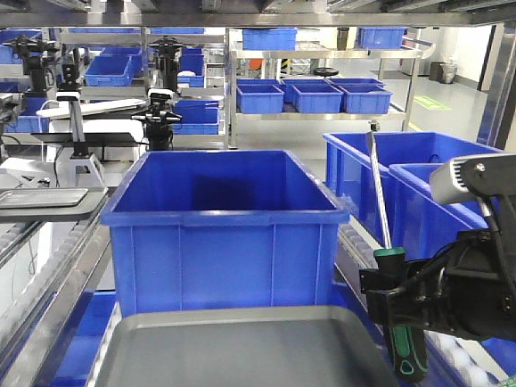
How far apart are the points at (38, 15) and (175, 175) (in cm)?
53.1
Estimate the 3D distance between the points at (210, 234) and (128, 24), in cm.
71.4
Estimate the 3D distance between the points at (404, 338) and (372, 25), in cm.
97.8
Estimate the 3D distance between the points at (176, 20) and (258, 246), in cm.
71.5
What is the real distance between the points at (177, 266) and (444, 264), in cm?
41.6
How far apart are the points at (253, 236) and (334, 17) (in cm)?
73.8
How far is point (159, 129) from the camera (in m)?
1.520
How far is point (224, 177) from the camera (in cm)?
106.4
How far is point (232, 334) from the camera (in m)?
0.620
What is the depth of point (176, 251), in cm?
63.9
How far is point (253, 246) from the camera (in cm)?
64.3
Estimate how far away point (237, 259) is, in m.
0.648
